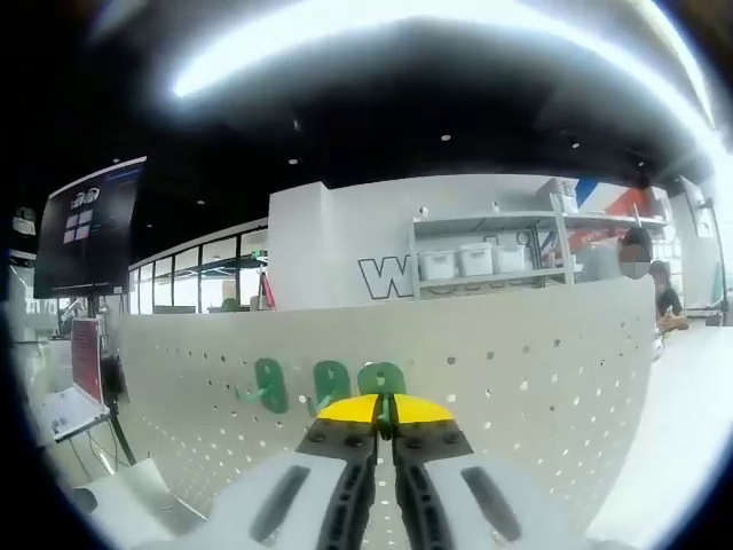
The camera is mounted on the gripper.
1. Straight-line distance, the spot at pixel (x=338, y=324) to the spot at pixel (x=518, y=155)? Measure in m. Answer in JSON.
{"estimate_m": 3.16}
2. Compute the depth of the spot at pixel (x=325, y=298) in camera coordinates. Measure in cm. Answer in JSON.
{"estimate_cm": 261}
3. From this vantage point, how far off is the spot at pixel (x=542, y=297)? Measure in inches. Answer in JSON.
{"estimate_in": 5}
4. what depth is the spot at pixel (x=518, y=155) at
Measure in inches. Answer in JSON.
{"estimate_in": 91}
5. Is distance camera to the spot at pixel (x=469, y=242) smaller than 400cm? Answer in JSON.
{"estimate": true}
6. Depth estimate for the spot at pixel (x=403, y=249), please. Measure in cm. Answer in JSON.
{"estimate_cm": 272}
